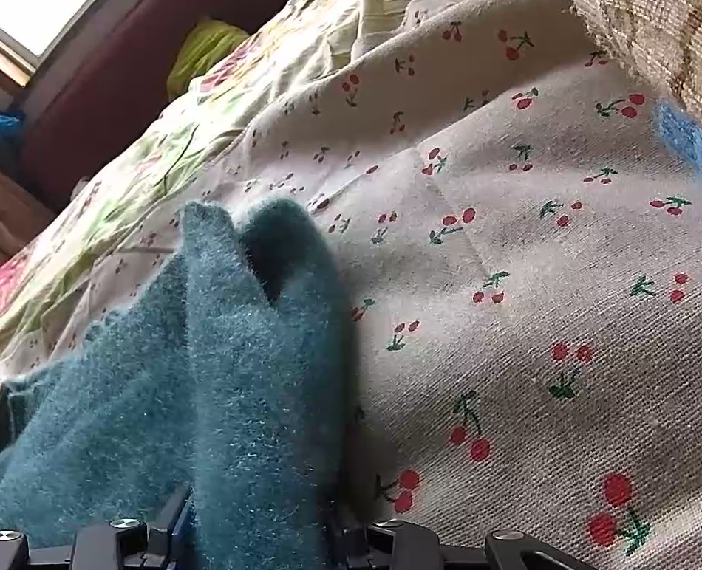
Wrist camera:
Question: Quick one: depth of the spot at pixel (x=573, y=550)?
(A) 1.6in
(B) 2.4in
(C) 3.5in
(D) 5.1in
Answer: (C) 3.5in

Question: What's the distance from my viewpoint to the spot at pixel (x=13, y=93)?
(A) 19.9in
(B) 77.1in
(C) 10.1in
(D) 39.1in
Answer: (B) 77.1in

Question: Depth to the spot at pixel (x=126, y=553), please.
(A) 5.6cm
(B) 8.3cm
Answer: (B) 8.3cm

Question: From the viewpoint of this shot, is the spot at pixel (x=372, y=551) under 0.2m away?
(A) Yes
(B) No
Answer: (A) Yes

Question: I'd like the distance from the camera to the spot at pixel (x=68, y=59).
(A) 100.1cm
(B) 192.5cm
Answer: (B) 192.5cm

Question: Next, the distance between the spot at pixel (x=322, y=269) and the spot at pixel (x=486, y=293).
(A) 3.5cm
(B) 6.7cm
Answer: (B) 6.7cm

